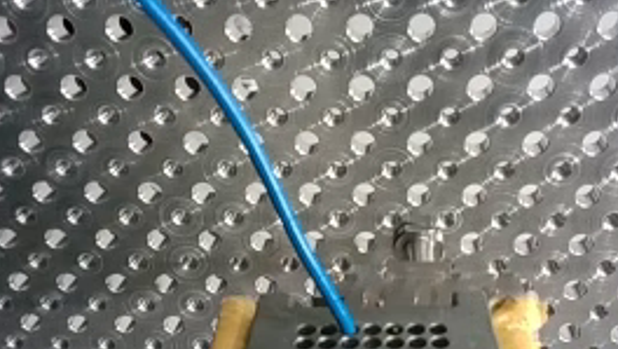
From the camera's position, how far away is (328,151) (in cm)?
27.6

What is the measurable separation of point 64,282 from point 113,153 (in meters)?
0.070

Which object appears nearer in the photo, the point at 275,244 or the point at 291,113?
the point at 291,113

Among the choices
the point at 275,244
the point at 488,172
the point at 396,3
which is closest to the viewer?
the point at 396,3

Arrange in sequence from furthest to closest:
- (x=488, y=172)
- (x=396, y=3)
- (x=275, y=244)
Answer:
(x=275, y=244)
(x=488, y=172)
(x=396, y=3)

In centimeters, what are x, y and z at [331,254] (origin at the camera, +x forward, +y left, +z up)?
(29.5, -0.9, -3.3)

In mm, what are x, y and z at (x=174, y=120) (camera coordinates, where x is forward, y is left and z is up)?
(279, 52, 21)

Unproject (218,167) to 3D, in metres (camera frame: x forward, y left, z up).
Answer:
(0.285, 0.036, 0.003)

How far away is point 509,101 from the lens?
259mm

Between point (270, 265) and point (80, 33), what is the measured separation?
0.116 m

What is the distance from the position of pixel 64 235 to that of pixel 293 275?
9.8 cm

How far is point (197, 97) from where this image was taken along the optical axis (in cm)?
27.5

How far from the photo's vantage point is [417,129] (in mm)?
268

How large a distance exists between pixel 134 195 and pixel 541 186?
0.537ft

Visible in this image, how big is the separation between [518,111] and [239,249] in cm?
12.7

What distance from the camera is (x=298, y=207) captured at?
287 mm

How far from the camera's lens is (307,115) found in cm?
27.1

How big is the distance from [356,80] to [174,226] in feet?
0.325

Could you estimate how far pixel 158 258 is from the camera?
1.002ft

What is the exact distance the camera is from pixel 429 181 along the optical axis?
0.276m

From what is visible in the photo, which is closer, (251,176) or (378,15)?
(378,15)

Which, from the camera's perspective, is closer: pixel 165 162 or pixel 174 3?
pixel 174 3

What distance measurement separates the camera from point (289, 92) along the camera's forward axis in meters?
0.269
